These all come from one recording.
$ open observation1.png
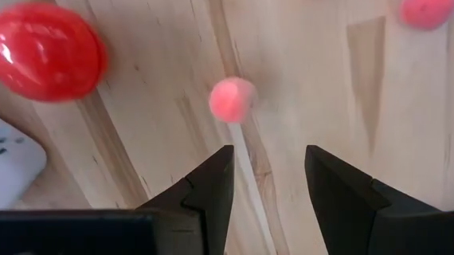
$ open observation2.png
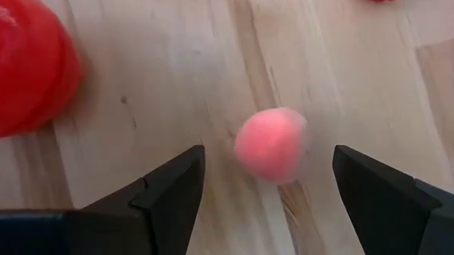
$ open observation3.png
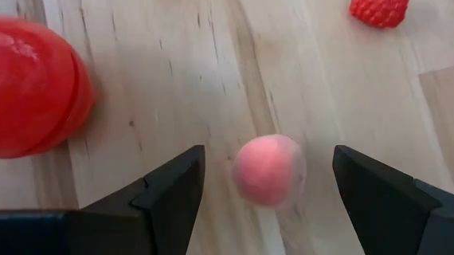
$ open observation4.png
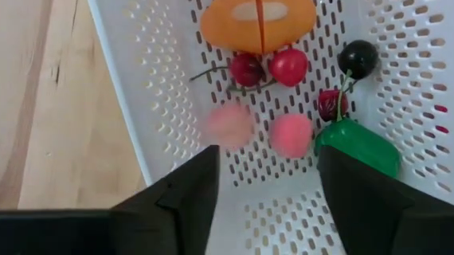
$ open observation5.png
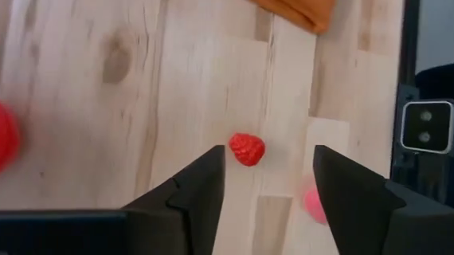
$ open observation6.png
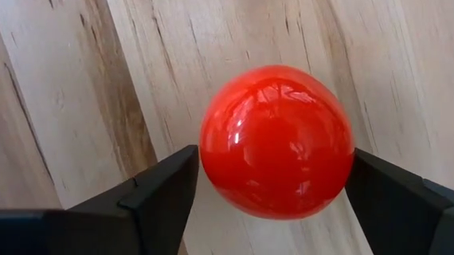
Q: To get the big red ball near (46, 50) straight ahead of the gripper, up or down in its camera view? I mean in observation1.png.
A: up
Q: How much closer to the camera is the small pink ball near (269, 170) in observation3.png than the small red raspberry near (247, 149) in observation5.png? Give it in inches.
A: 3.4 inches
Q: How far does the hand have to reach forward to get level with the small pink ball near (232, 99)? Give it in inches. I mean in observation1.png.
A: 2.5 inches
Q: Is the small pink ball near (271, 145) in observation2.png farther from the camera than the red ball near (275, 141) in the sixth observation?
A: yes
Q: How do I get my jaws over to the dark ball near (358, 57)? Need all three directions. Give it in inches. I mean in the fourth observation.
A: right: 2.3 inches / up: 1.3 inches / forward: 2.8 inches
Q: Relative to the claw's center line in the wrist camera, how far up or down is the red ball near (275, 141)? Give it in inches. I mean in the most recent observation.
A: up: 0.8 inches
